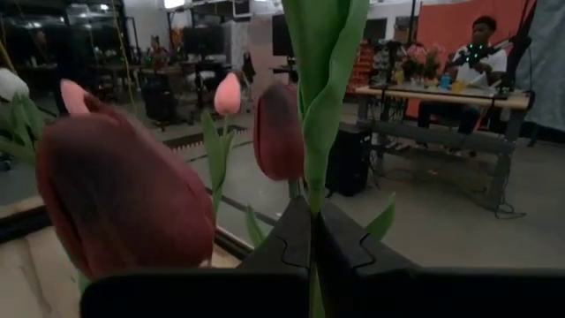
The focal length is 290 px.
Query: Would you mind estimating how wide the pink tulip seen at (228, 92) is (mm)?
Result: 28 millimetres.
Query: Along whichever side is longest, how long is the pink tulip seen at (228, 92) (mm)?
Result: 47 millimetres.
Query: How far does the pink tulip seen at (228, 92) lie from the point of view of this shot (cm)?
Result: 32.4 centimetres.
